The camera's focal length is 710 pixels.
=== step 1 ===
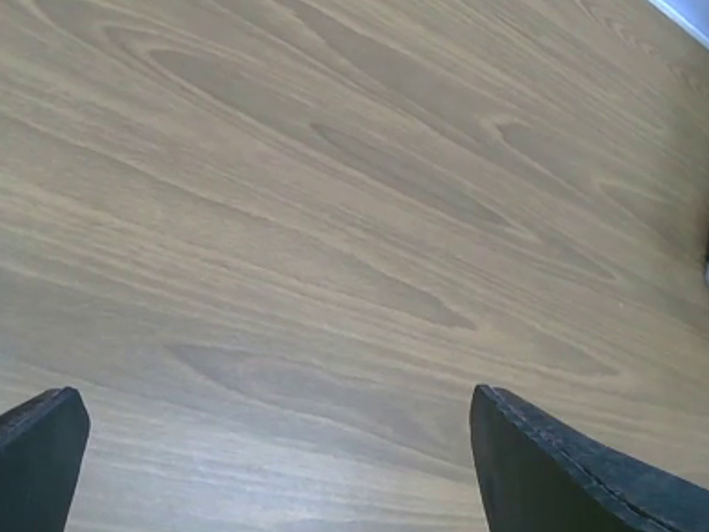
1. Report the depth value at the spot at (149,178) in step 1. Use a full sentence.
The z-distance from the camera to the spot at (149,178) in step 1 is 0.332 meters.
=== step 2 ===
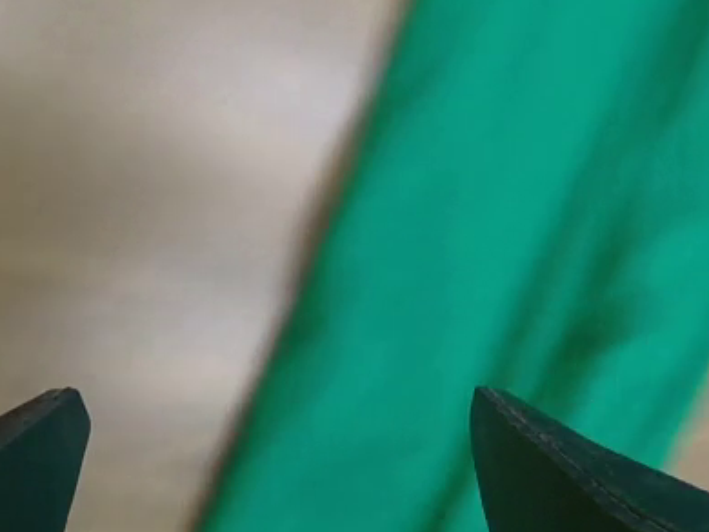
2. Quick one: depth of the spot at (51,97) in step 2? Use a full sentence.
The camera is separated from the spot at (51,97) in step 2 by 0.181 meters.
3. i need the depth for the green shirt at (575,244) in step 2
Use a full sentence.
The estimated depth of the green shirt at (575,244) in step 2 from the camera is 0.284 meters.
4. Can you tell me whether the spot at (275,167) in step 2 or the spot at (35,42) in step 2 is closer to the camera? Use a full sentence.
In the comparison between the spot at (275,167) in step 2 and the spot at (35,42) in step 2, the closer to the camera is the spot at (35,42) in step 2.
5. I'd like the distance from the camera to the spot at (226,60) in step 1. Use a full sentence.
Measured from the camera, the spot at (226,60) in step 1 is 0.381 meters away.
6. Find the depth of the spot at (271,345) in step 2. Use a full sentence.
The depth of the spot at (271,345) in step 2 is 0.230 meters.
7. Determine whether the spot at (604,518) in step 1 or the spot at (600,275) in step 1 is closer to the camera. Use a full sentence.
Of the spot at (600,275) in step 1 and the spot at (604,518) in step 1, the one nearer the lens is the spot at (604,518) in step 1.
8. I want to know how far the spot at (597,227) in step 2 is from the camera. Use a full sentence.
The spot at (597,227) in step 2 sits 0.287 meters from the camera.
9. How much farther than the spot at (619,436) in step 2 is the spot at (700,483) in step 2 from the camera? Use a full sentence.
How much farther the spot at (700,483) in step 2 is than the spot at (619,436) in step 2 from the camera: 0.050 meters.
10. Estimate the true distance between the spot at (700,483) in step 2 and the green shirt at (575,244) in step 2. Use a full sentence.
The Euclidean distance from the spot at (700,483) in step 2 to the green shirt at (575,244) in step 2 measures 0.188 meters.
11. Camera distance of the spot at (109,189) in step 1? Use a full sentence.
The spot at (109,189) in step 1 lies at roughly 0.318 meters from the camera.
